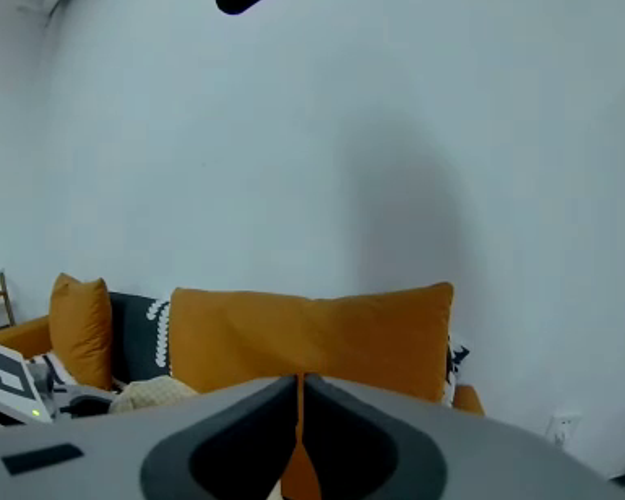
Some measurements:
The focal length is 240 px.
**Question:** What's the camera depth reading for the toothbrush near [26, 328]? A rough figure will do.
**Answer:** I can't find the toothbrush in this picture.

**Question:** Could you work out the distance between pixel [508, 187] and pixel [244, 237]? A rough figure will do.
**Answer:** Approximately 529 millimetres

